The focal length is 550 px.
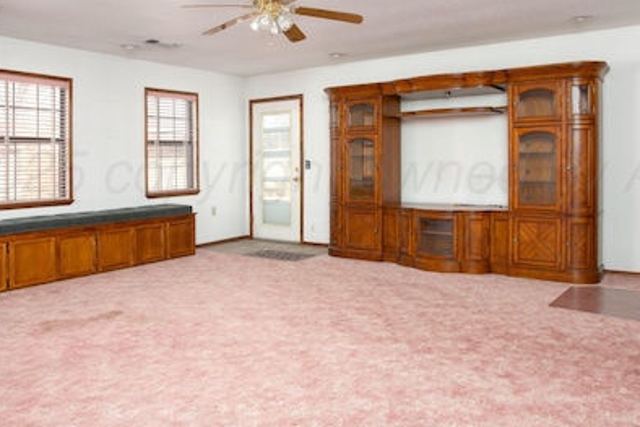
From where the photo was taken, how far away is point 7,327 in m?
4.23

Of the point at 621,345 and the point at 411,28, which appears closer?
the point at 621,345

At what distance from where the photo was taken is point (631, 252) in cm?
575

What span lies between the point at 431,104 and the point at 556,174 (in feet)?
6.18

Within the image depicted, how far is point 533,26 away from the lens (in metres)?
5.43

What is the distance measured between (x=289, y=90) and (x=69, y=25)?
136 inches

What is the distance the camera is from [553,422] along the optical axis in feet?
8.55

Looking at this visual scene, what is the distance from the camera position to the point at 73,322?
4.33 metres

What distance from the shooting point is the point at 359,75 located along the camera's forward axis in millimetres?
7464

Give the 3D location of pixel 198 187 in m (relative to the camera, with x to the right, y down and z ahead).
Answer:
(-1.76, -0.39, 8.02)

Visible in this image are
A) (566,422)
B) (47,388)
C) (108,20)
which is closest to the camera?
(566,422)

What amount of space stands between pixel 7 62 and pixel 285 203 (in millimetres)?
4069

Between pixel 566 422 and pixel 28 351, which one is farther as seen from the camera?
pixel 28 351

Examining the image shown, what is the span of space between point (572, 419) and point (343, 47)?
16.0ft

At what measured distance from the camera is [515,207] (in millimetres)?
5755

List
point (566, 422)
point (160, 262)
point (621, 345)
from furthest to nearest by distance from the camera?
point (160, 262)
point (621, 345)
point (566, 422)

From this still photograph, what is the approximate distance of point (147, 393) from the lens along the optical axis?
300cm

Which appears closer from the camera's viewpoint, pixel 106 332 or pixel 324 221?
pixel 106 332

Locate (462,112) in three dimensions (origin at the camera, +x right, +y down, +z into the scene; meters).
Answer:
(1.66, -1.18, 6.32)

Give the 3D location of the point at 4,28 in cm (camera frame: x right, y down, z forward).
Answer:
(-314, -185, 541)

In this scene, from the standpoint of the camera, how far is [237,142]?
8.60 metres

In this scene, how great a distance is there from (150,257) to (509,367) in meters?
4.73

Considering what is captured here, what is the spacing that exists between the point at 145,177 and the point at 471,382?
548 cm
